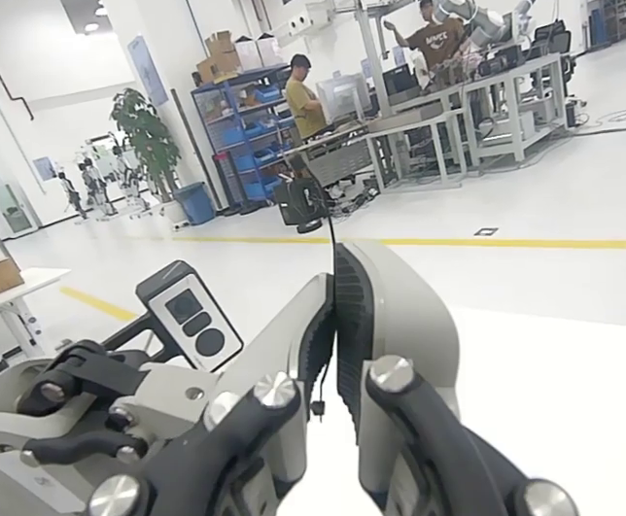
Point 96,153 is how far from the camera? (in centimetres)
663.8 cm
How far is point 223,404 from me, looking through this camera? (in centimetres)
8.3 cm
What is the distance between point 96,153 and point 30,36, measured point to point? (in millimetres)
1852 mm
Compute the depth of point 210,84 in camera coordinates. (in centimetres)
492.4 cm
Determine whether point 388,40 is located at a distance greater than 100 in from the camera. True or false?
True
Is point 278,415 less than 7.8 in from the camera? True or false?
True
